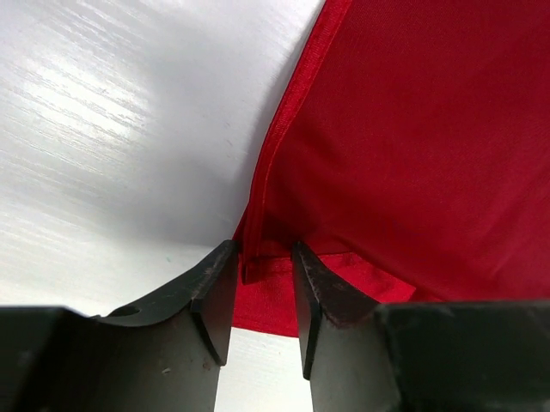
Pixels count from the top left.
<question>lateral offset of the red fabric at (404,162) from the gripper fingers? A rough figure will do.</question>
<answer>6cm to the right</answer>
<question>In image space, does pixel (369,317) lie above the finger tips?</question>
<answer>no</answer>
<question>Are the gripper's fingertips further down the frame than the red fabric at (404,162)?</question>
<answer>yes</answer>
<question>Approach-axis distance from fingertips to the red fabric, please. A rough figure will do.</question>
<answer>3cm</answer>
